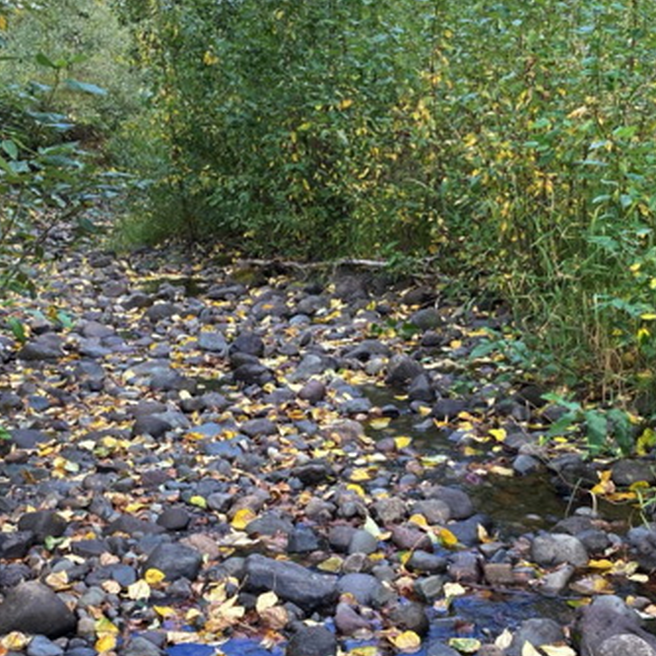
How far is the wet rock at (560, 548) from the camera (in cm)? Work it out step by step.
Edges: (529, 550), (588, 552)
True size ~ 20.0 cm
Apparent size = sqrt((588 - 529)**2 + (552 - 550)**2) = 59 px
Focal length ~ 1050 px
Depth = focal length * true size / apparent size = 1050 * 20.0 / 59 = 355.9 cm
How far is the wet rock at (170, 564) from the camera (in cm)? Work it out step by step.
Edges: (145, 563), (202, 563)
True size ~ 19.5 cm
Apparent size = 202 - 145 = 57 px
Depth = focal length * true size / apparent size = 1050 * 19.5 / 57 = 359.2 cm
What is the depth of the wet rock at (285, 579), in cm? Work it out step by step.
Edges: (244, 568), (338, 599)
True size ~ 32.1 cm
Apparent size = sqrt((338 - 244)**2 + (599 - 568)**2) = 99 px
Depth = focal length * true size / apparent size = 1050 * 32.1 / 99 = 340.5 cm
